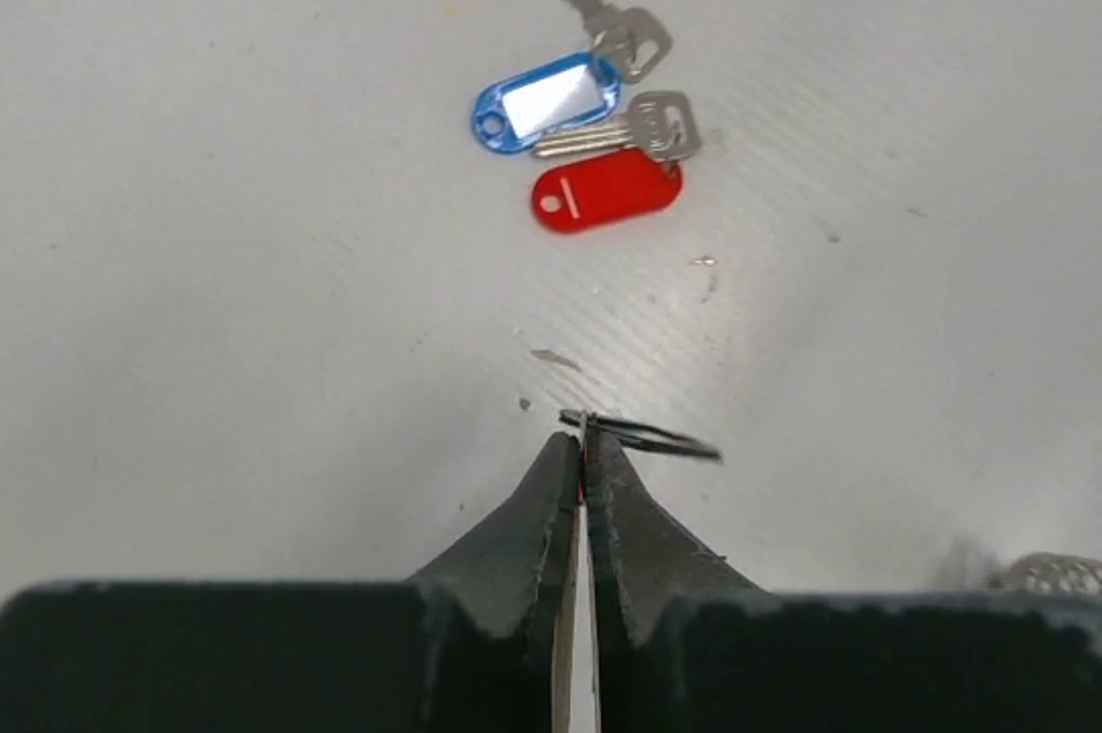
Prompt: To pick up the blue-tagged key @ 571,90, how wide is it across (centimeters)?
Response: 1.9cm

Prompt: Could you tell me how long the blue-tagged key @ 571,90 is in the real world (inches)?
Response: 1.9in

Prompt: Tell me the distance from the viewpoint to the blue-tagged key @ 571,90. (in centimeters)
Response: 25.2cm

